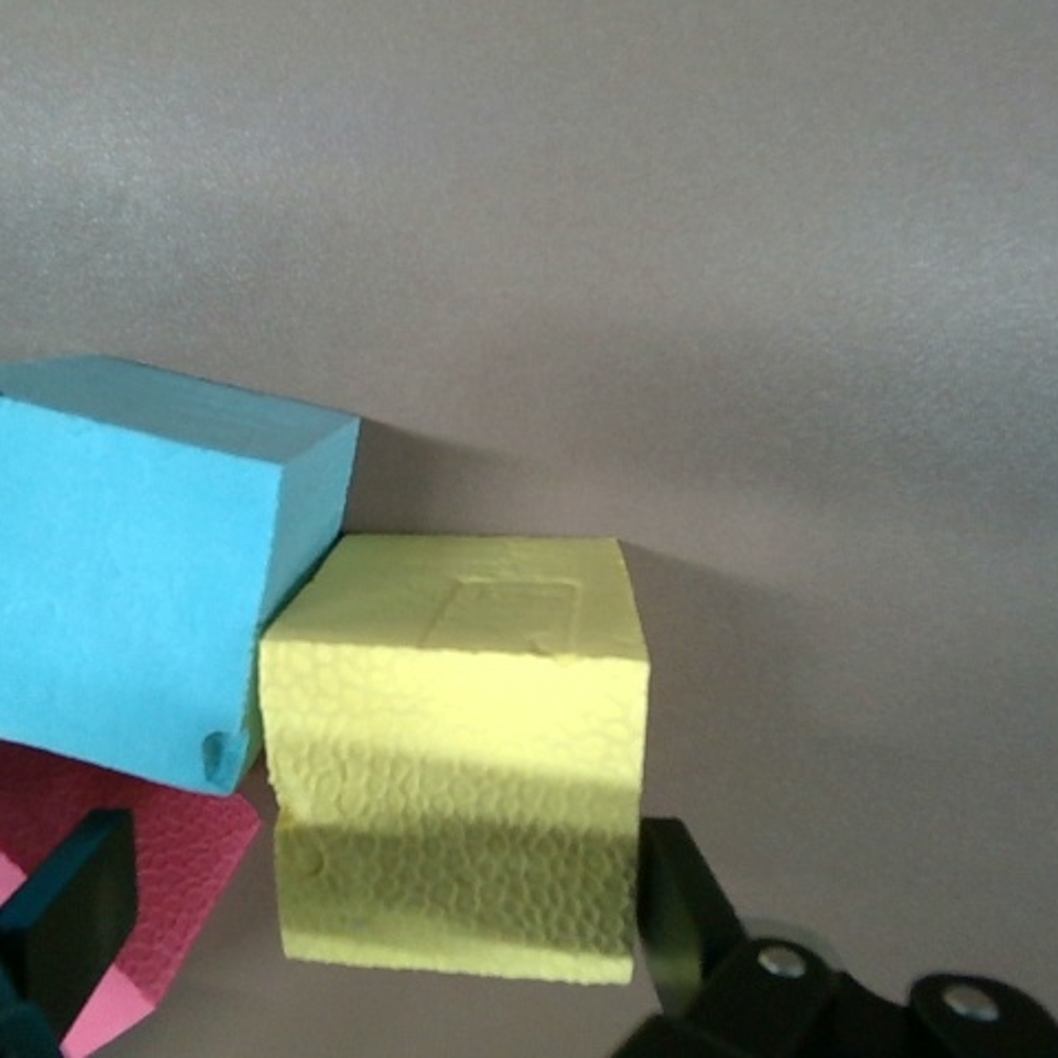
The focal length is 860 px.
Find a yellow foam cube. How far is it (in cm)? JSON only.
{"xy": [457, 682], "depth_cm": 12.7}
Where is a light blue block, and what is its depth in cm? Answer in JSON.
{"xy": [113, 519], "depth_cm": 13.2}
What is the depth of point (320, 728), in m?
0.133
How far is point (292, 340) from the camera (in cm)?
18.0
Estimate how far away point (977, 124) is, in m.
0.154
